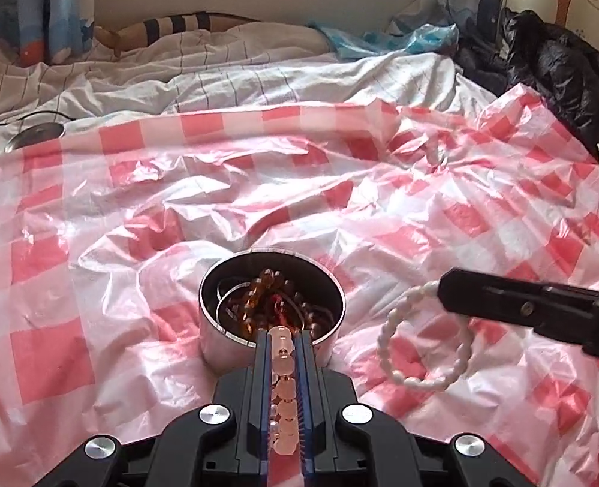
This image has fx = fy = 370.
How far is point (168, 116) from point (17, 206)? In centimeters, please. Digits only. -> 23.7
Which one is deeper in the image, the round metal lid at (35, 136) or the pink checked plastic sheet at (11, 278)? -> round metal lid
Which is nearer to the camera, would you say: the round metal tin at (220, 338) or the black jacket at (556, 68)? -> round metal tin
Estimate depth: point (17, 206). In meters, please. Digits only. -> 0.314
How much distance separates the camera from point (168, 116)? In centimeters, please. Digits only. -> 46.3
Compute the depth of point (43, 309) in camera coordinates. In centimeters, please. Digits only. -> 21.8
